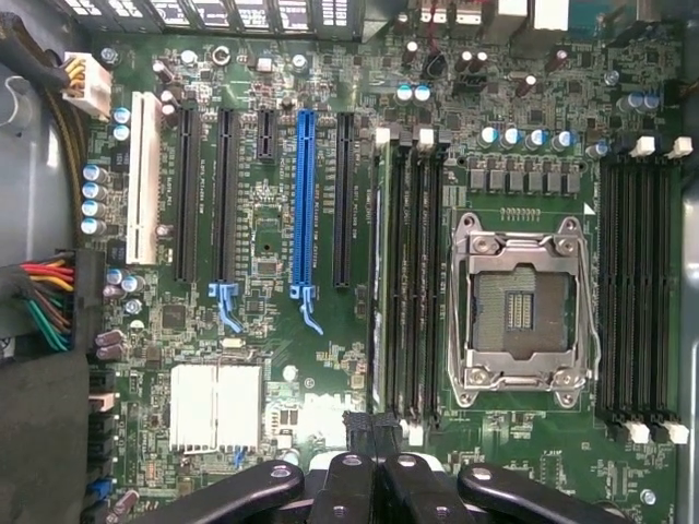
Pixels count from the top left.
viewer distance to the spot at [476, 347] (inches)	9
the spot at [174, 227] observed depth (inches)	9
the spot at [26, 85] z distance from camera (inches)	7
